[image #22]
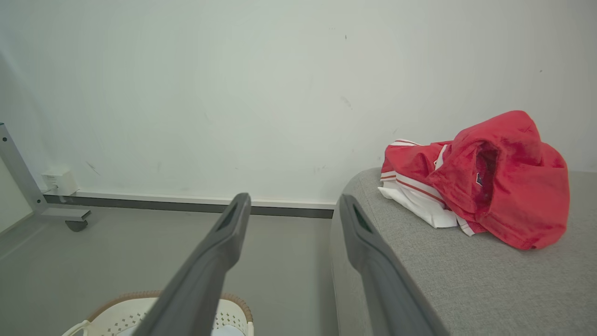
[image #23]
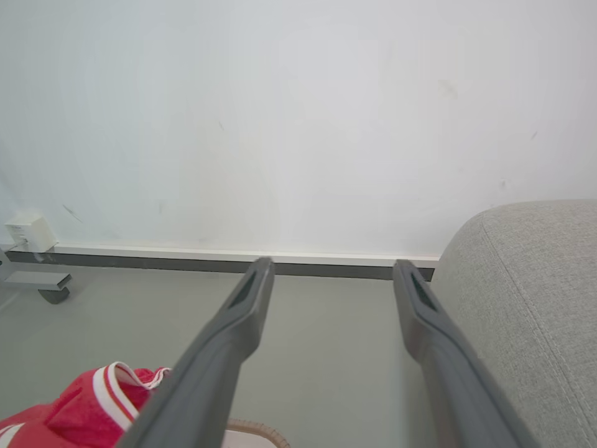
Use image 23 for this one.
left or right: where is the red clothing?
Left
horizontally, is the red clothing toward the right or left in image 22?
Right
